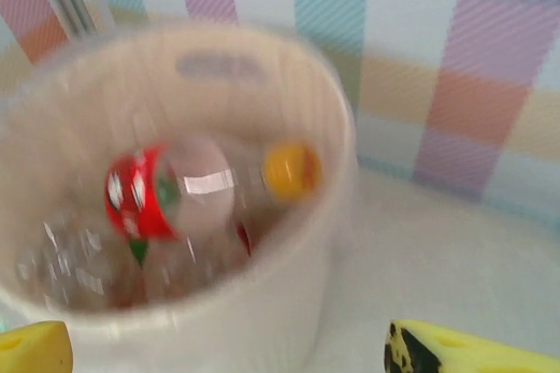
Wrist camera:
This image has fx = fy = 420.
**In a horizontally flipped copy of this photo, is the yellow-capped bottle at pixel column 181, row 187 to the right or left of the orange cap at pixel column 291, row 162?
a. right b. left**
a

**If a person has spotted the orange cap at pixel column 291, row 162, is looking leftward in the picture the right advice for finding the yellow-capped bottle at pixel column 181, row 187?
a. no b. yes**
b

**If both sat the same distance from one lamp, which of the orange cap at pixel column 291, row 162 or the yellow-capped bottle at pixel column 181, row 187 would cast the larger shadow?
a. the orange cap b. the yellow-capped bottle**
b

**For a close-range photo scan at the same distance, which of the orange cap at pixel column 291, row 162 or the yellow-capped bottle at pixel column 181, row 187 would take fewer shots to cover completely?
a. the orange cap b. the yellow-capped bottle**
a

